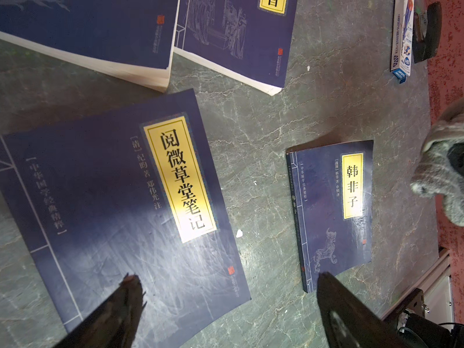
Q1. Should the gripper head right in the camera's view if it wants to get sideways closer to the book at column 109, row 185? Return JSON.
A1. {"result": "no"}

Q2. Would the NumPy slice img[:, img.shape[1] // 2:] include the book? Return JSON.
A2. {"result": "no"}

